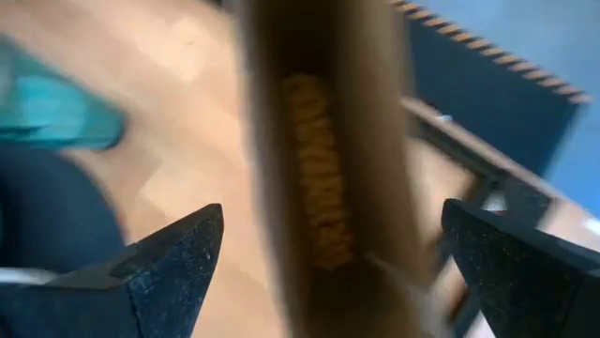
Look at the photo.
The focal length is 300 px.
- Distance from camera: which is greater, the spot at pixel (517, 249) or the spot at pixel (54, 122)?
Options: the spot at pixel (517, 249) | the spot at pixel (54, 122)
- the spot at pixel (54, 122)
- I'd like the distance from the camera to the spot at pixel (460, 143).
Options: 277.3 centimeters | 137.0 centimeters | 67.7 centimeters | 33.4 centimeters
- 33.4 centimeters
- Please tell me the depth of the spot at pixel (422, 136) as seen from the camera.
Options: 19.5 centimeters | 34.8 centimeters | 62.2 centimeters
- 34.8 centimeters
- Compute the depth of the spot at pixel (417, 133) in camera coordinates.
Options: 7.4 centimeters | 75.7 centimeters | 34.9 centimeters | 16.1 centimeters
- 34.9 centimeters
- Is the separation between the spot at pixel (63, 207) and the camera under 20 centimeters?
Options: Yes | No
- No
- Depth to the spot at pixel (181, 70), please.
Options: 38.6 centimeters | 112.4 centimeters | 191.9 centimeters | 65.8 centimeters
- 38.6 centimeters
